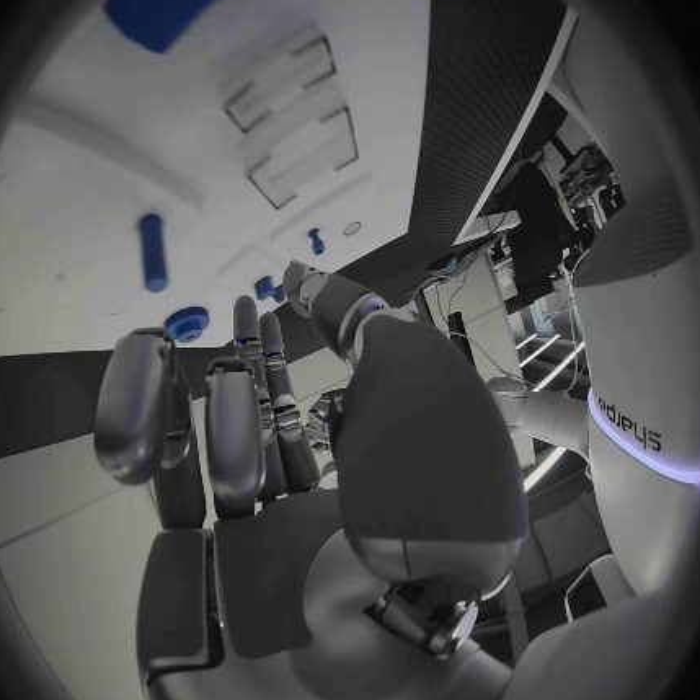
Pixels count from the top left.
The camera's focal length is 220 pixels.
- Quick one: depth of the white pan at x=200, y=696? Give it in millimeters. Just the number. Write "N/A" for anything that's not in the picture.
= N/A
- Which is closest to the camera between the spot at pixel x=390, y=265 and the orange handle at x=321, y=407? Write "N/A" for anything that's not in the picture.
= N/A
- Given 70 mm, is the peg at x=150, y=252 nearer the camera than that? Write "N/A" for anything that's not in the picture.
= No.
